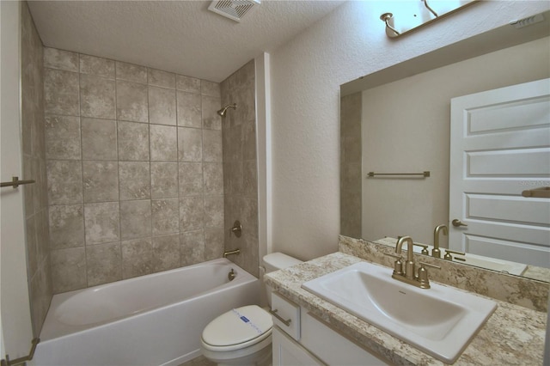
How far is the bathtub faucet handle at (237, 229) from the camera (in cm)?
238.7
